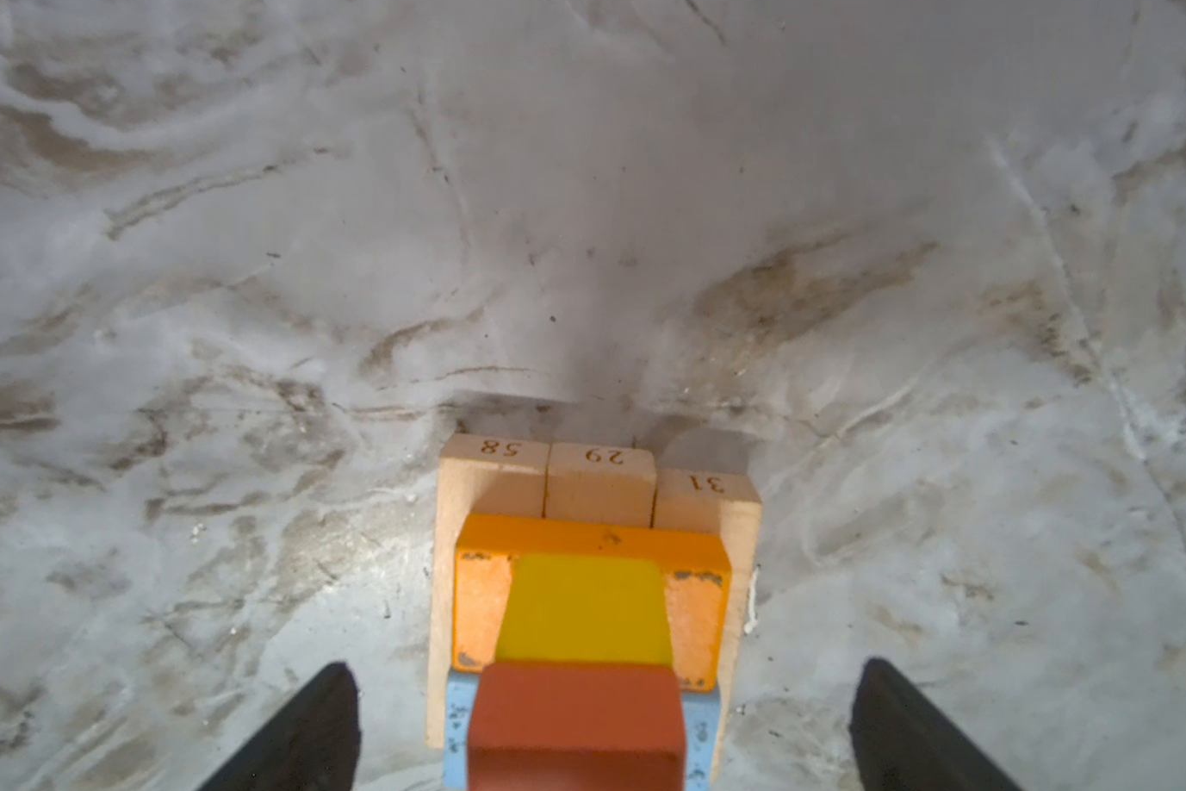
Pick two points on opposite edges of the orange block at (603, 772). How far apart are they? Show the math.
True span ≈ 2.8 cm
Opposite edges: (468, 772), (682, 772)
Apparent span = 682 − 468 = 214 px
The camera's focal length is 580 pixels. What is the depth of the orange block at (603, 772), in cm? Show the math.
Depth = focal length × true span ÷ apparent span = 580 × 2.8 ÷ 214 = 7.6 cm
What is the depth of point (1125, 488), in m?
0.148
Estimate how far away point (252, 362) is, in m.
0.138
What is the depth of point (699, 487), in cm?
13.7
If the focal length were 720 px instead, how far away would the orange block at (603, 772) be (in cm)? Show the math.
Depth = focal length × true span ÷ apparent span = 720 × 2.8 ÷ 214 = 9.4 cm
